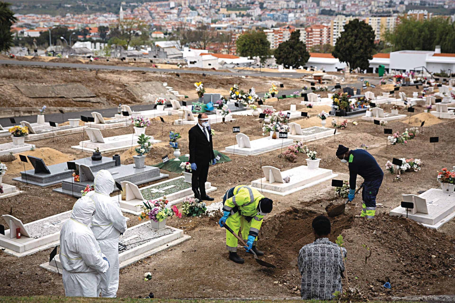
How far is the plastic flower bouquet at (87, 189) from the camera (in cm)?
953.9
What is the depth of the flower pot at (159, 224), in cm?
921.9
